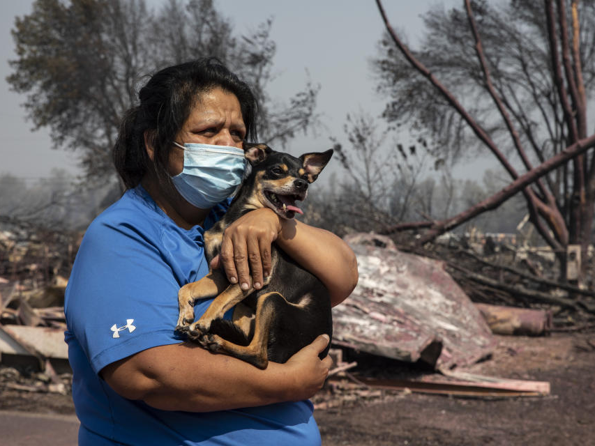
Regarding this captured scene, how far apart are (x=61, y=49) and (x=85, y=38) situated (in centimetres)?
140

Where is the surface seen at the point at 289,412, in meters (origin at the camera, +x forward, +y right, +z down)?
(1.91, -0.03, 0.62)

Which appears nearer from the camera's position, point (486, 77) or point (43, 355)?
point (43, 355)

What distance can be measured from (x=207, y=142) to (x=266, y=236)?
460mm

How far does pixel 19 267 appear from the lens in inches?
493

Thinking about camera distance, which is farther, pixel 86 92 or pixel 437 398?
pixel 86 92

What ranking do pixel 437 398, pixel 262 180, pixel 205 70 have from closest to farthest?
pixel 205 70 < pixel 262 180 < pixel 437 398

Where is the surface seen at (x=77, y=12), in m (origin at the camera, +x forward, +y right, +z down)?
(26.91, -10.18, -9.74)

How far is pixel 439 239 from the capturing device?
43.4 feet

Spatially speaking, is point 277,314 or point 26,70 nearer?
point 277,314

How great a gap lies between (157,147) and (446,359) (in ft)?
20.1

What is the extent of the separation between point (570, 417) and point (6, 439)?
5264 millimetres

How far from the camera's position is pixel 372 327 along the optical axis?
281 inches

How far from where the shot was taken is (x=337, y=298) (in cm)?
245

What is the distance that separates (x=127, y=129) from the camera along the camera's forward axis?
2271 mm

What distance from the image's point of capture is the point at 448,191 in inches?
721

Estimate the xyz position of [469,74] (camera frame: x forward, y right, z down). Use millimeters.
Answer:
(19100, 5653, -4863)

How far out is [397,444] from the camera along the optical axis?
16.7 feet

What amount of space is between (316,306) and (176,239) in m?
0.66

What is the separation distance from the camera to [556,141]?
19.3 m

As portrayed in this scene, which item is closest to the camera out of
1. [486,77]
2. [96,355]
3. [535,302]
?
[96,355]

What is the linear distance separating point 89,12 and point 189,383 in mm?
28859

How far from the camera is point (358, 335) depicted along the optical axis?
23.1 ft
